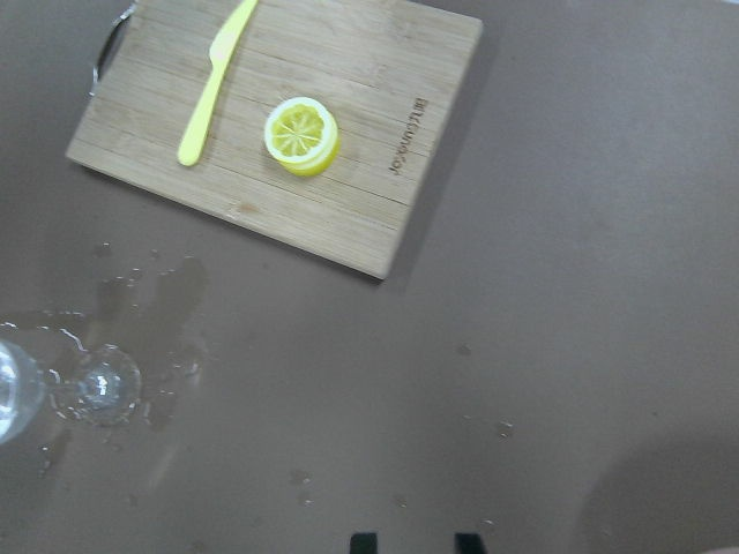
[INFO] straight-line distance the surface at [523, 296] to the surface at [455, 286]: 5.4cm
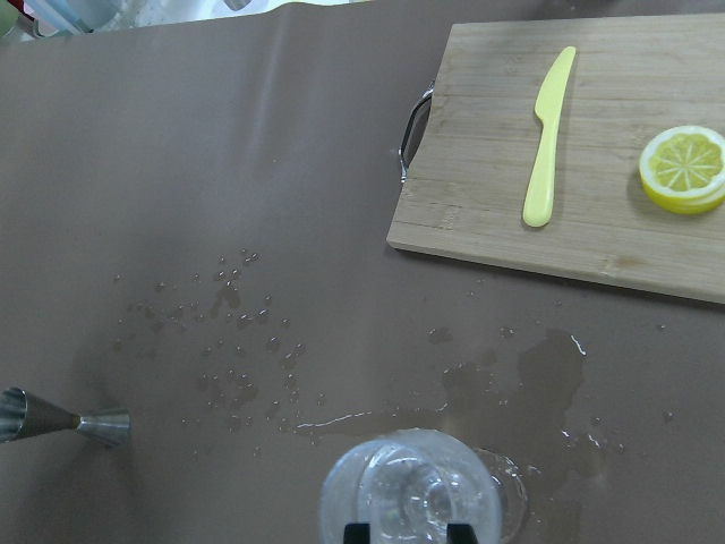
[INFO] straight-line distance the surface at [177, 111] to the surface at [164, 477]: 44.4cm
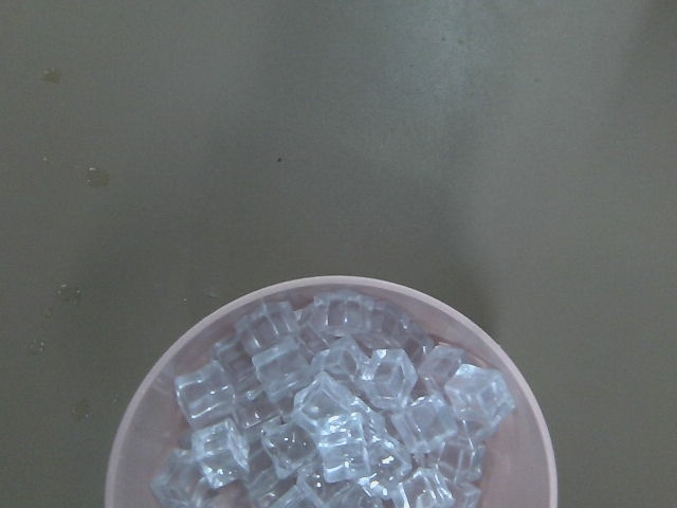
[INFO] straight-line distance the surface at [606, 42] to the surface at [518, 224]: 13.3cm
